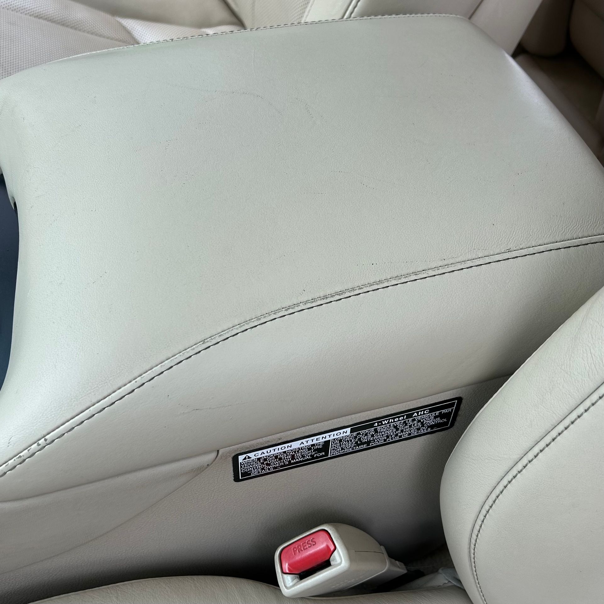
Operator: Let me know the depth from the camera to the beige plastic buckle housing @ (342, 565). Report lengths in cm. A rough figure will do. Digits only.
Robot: 48
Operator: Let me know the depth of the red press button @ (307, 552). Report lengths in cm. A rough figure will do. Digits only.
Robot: 48
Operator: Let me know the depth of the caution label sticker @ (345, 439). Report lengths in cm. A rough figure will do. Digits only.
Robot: 47
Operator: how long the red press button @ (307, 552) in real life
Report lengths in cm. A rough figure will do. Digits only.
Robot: 3
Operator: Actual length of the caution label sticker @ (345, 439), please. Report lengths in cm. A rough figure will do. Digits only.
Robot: 11
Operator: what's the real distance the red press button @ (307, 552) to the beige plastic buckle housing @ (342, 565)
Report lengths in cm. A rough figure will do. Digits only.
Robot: 2
